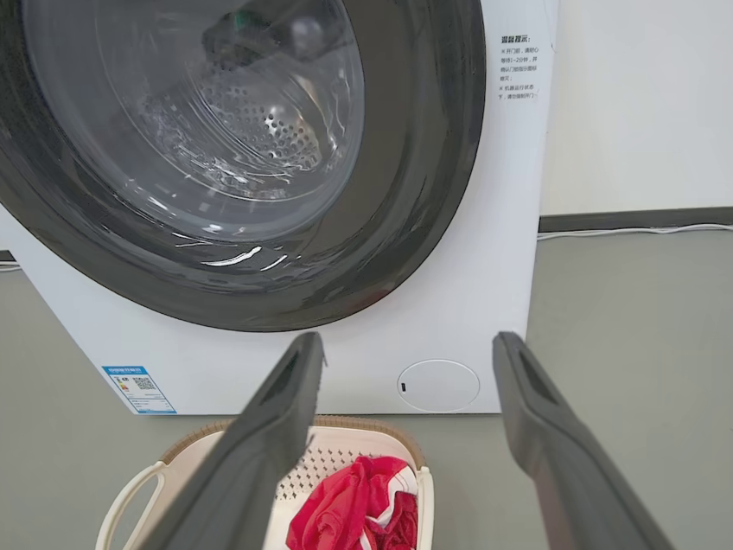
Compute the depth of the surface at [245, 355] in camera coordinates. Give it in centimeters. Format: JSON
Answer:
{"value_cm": 59.4}
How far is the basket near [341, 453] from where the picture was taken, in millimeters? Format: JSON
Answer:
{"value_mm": 513}
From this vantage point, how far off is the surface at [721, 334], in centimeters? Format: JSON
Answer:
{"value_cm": 63.9}
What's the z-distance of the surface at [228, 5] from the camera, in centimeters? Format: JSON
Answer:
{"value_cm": 38.5}
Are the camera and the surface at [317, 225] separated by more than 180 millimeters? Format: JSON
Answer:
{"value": true}
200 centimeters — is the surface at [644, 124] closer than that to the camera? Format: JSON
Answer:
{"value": true}
